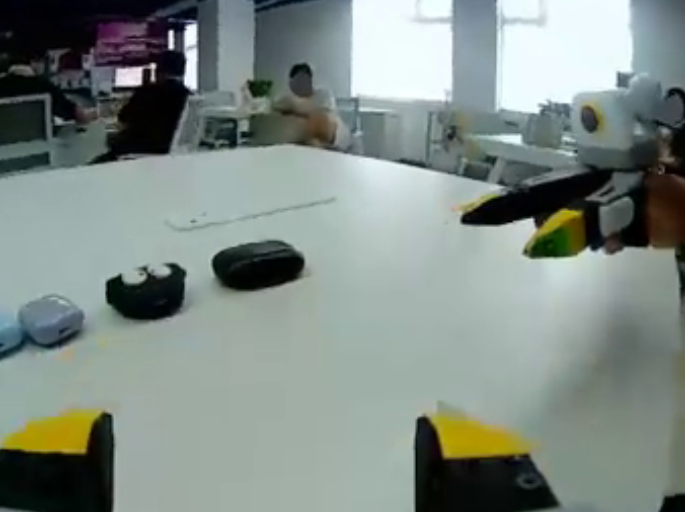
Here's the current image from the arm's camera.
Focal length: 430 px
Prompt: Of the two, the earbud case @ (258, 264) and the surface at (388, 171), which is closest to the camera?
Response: the earbud case @ (258, 264)

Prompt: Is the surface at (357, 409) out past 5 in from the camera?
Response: yep

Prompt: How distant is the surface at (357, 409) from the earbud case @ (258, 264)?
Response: ~7.6 in

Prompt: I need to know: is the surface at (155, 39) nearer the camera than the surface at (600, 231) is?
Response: nope

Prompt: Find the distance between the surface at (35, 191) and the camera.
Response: ~27.0 in

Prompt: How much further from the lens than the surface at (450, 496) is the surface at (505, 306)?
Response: ~12.5 in

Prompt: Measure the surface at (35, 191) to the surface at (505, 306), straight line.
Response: ~32.9 in

